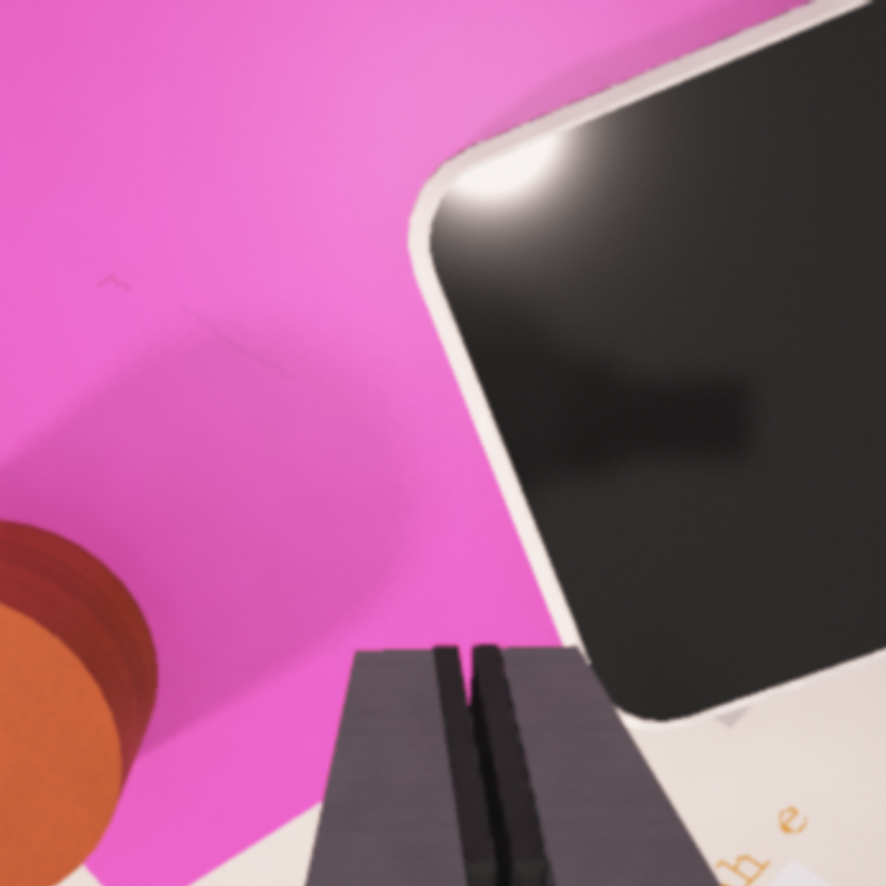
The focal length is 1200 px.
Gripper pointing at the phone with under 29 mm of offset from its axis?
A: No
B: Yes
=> A
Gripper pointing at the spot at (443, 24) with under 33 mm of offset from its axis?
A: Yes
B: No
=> B
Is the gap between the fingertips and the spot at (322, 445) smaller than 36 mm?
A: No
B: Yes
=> A
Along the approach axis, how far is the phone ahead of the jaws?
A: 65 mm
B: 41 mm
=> B
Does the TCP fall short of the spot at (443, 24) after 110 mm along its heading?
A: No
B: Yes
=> A
